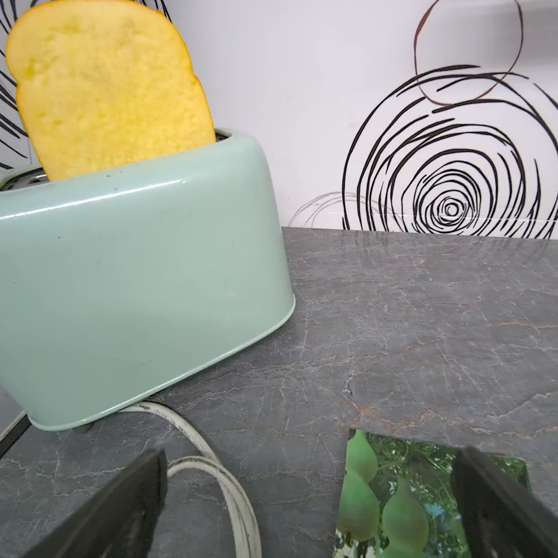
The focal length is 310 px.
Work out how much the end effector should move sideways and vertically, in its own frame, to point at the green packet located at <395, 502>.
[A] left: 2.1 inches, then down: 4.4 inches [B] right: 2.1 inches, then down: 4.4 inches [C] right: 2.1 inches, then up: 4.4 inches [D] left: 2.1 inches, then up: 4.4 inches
[B]
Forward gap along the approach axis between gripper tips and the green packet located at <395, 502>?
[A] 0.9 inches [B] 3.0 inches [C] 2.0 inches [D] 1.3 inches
[C]
